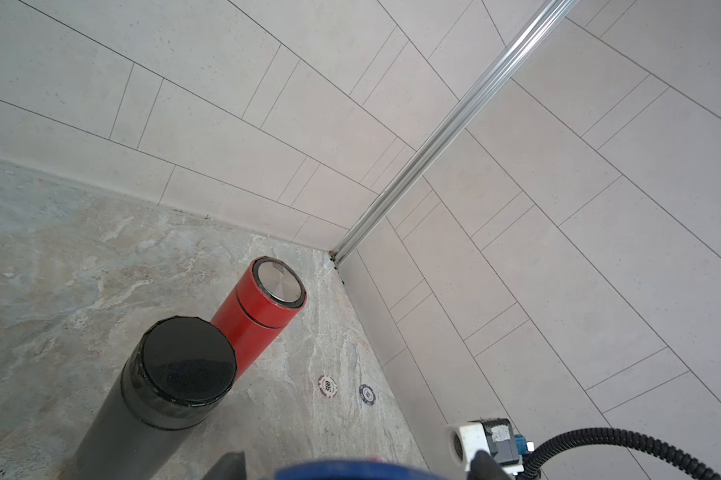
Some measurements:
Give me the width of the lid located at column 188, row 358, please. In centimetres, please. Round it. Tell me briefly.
About 5cm, judging by the image.
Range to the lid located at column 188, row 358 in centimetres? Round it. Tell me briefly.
Estimated at 21cm.
